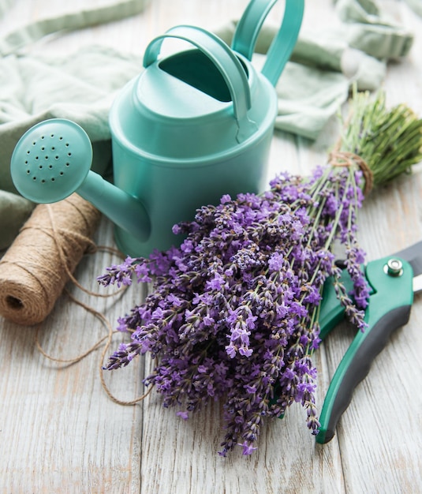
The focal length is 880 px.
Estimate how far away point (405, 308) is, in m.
0.588
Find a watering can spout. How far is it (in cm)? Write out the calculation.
Location: (70, 174)
Edge pixels: (20, 139), (149, 229)
Size in the image = √((149 - 20)² + (229 - 139)²) = 157 px
True size ≈ 9.4 cm
Depth = focal length · true size / size in the image = 880 · 9.4 / 157 = 52.7 cm
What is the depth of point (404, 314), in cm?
58.9
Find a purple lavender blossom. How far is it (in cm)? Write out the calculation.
Location: (245, 301)
Edge pixels: (169, 406), (342, 169)
Size in the image = √((342 - 169)² + (406 - 169)²) = 293 px
True size ≈ 18.0 cm
Depth = focal length · true size / size in the image = 880 · 18.0 / 293 = 54.1 cm
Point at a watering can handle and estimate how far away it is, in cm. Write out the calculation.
Location: (220, 63)
Edge pixels: (173, 28), (255, 129)
Size in the image = √((255 - 173)² + (129 - 28)²) = 130 px
True size ≈ 8.0 cm
Depth = focal length · true size / size in the image = 880 · 8.0 / 130 = 54.2 cm
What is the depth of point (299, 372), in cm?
53.0
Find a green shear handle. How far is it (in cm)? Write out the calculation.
Location: (368, 340)
Edge pixels: (318, 441), (397, 258)
Size in the image = √((397 - 318)² + (441 - 258)²) = 199 px
True size ≈ 13.1 cm
Depth = focal length · true size / size in the image = 880 · 13.1 / 199 = 57.9 cm
